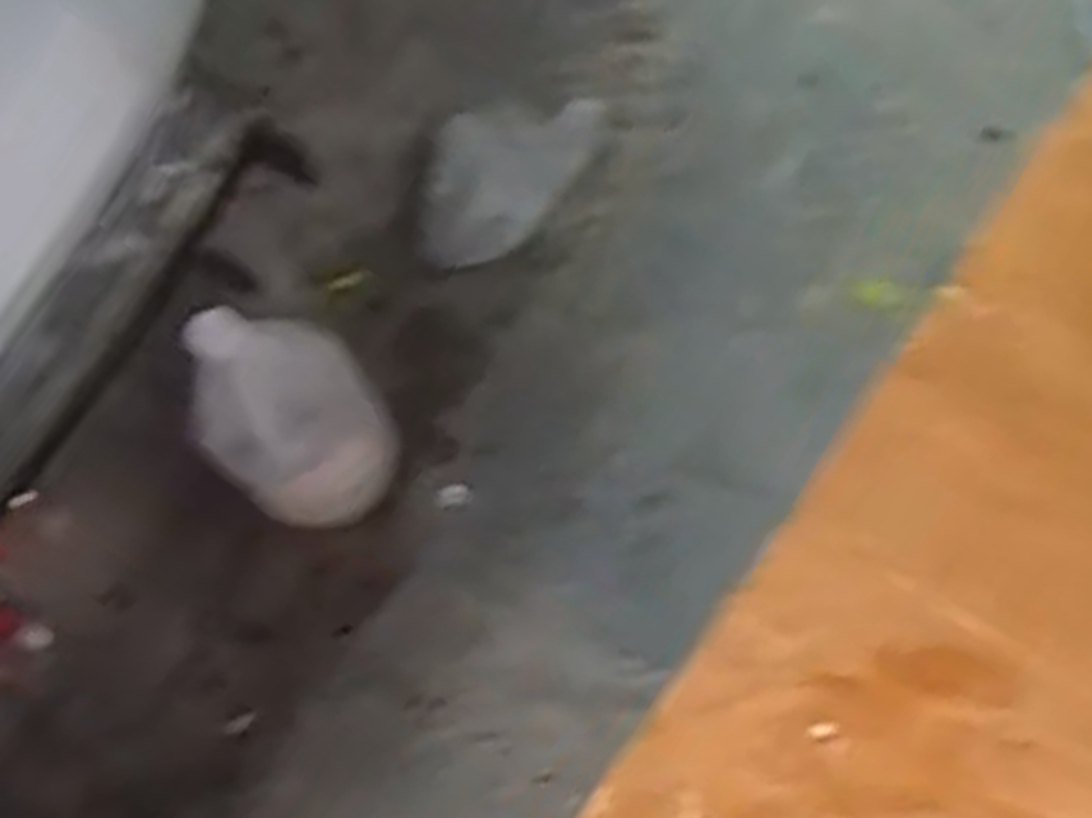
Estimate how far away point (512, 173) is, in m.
1.500
